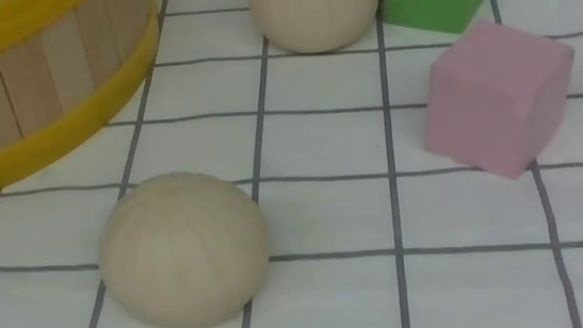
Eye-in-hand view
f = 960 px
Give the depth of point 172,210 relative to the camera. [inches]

I'd estimate 11 in.

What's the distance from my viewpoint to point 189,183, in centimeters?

About 29 cm from the camera.

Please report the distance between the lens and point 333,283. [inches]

It's about 11 in away.

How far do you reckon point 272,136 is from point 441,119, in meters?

approx 0.06 m

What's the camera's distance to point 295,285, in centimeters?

About 29 cm from the camera.

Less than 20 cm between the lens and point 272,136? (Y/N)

N

